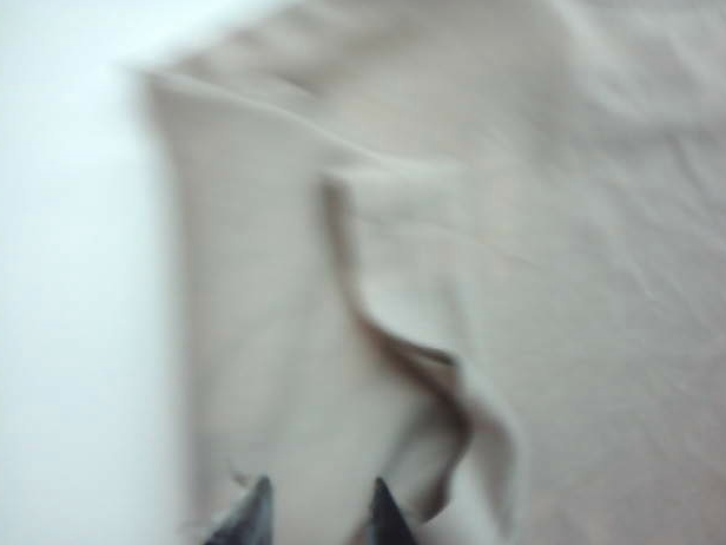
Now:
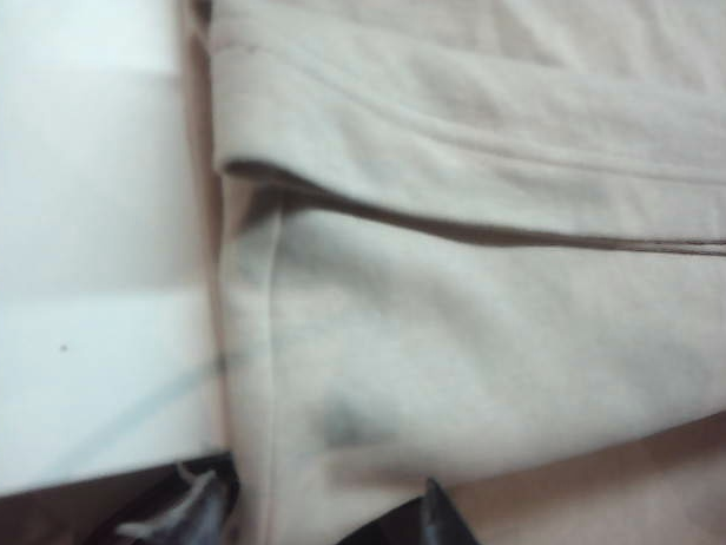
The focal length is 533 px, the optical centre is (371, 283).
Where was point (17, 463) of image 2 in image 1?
out of view
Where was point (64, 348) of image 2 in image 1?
out of view
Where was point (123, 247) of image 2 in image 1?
out of view
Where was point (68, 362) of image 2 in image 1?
out of view
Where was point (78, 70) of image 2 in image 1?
out of view
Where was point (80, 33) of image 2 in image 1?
out of view
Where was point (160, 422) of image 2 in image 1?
out of view
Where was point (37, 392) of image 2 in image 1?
out of view
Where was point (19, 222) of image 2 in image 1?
out of view
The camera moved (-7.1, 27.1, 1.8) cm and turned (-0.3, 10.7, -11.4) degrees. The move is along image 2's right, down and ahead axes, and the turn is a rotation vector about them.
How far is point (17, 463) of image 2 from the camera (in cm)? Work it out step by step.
Match in image 1: out of view, so can't triangulate
Depth ≈ 9.9 cm
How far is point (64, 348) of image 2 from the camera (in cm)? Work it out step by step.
Match in image 1: out of view, so can't triangulate
Depth ≈ 10.3 cm
